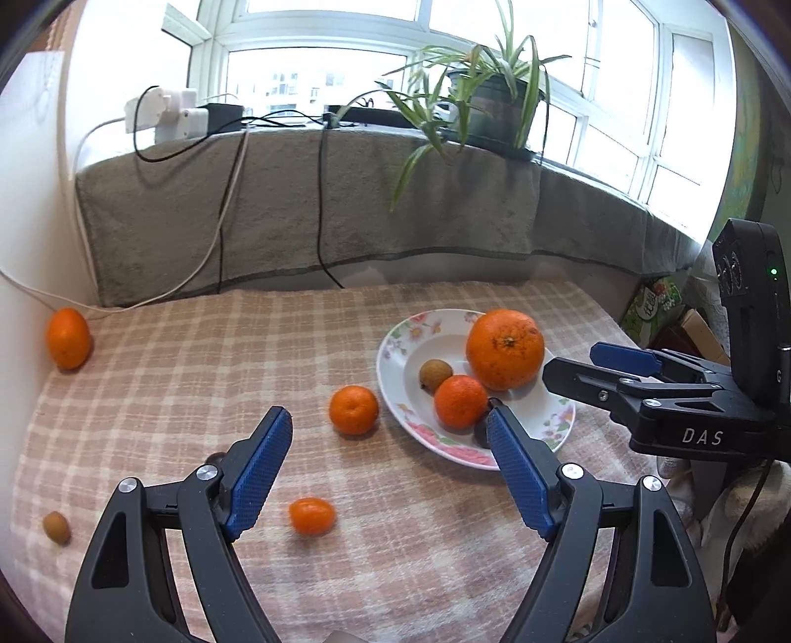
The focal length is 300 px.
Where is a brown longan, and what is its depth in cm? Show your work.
Position in the image: (435, 374)
Edge pixels: (421, 385), (445, 362)
Apparent span = √((445 - 421)² + (385 - 362)²) = 33 px
Real span ≈ 2.8 cm
Depth = focal length × real span / apparent span = 300 × 2.8 / 33 = 25.5 cm
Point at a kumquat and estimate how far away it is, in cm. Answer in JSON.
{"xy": [312, 516], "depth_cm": 15.0}
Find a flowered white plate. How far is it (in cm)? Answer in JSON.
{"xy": [396, 356], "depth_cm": 25.9}
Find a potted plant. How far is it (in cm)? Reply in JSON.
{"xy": [495, 99], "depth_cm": 30.2}
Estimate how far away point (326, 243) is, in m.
0.36
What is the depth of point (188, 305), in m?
0.31
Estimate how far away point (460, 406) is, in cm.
21.0
